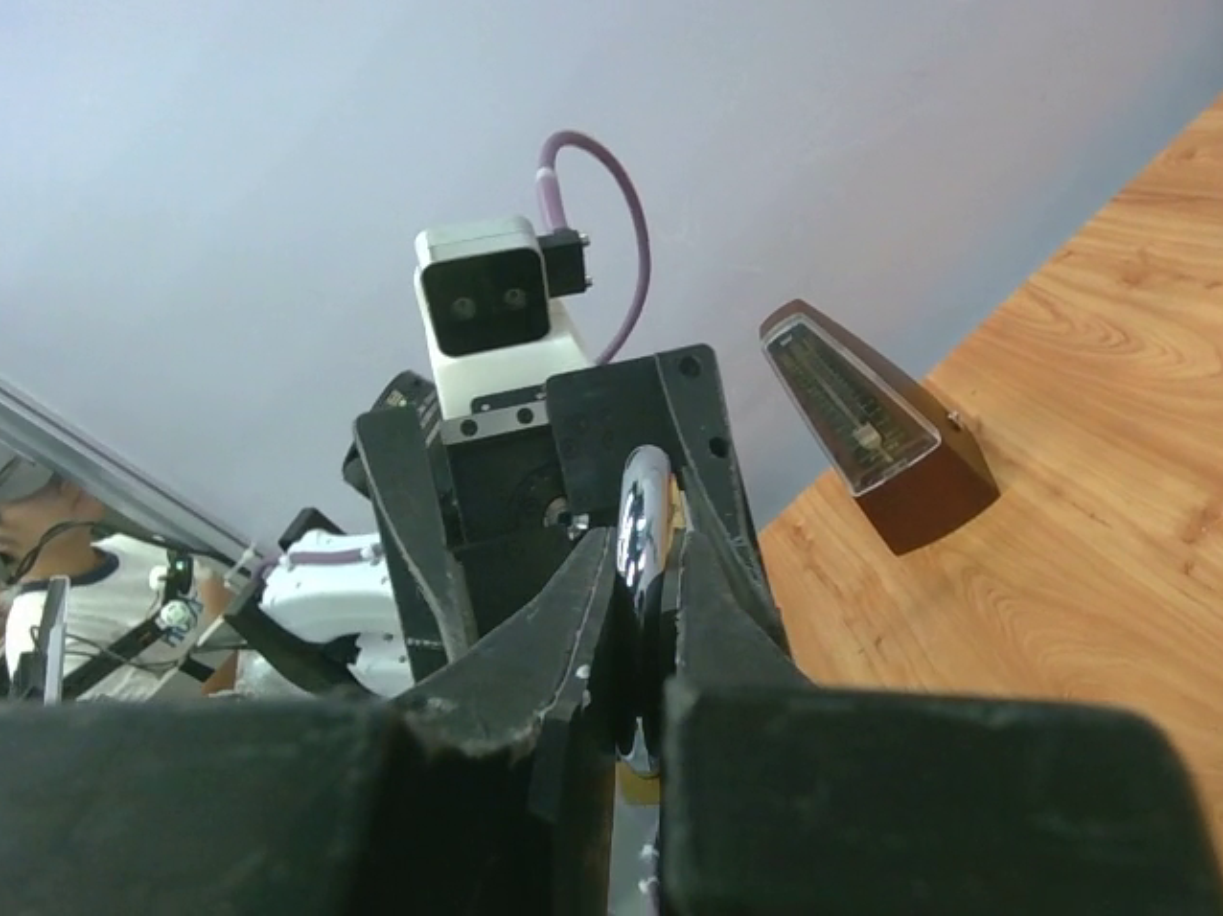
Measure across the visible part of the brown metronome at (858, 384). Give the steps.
Actual span ≈ 20.3 cm
Edges: (803, 301), (954, 528)
Span in pixels = √((954 - 803)² + (528 - 301)²) = 273 px
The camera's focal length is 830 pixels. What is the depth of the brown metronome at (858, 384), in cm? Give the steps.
Depth = focal length · actual span / span in pixels = 830 · 20.3 / 273 = 61.7 cm
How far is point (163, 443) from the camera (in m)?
0.720
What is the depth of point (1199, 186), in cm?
66.3
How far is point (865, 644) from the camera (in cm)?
60.6
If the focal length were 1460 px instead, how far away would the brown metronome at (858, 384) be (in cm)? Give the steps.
Depth = focal length · actual span / span in pixels = 1460 · 20.3 / 273 = 108.6 cm
